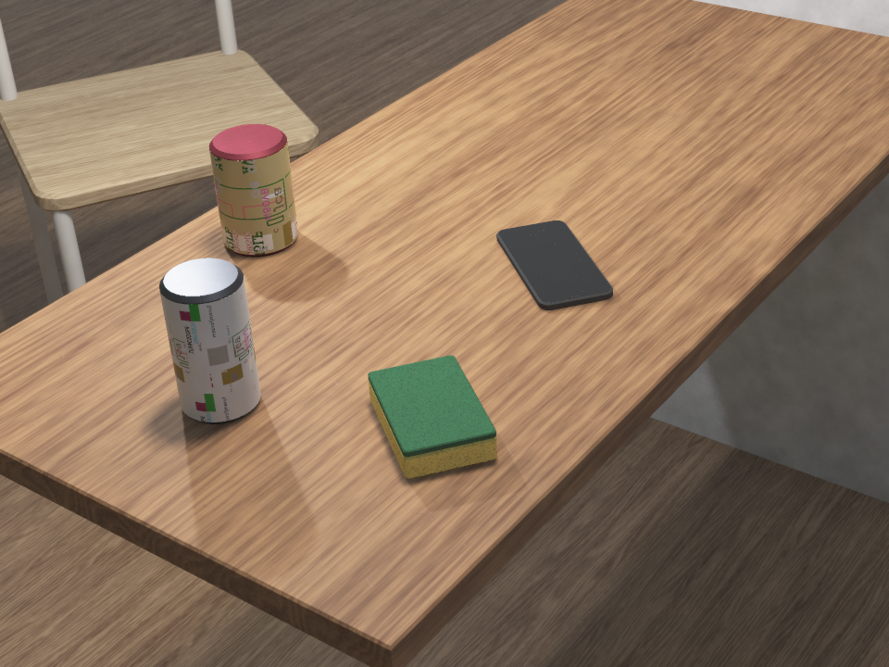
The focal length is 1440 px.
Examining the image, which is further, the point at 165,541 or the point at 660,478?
the point at 660,478

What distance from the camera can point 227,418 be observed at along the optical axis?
116.4cm

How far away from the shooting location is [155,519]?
3.523ft

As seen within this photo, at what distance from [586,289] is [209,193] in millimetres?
1891

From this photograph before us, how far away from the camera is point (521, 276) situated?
1.332 m

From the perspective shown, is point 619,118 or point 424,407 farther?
point 619,118

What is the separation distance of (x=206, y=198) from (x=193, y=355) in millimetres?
1963

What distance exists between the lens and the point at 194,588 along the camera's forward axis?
80.27 inches

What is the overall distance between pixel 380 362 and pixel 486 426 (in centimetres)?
16.3

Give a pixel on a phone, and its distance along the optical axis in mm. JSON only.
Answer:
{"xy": [554, 265], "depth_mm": 1340}

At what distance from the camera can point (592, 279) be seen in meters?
1.316

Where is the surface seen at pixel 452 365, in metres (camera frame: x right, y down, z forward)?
(0.006, 0.026, 1.176)

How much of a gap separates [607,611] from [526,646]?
0.127m

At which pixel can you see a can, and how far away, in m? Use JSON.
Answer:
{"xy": [210, 340], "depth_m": 1.122}

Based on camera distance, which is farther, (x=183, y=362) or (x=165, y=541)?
(x=183, y=362)

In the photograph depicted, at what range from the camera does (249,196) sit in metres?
1.358

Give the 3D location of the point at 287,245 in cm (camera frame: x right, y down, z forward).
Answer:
(-15.3, -8.5, 140.2)

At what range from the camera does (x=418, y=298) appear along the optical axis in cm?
131.8

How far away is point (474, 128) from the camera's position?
1.619 metres
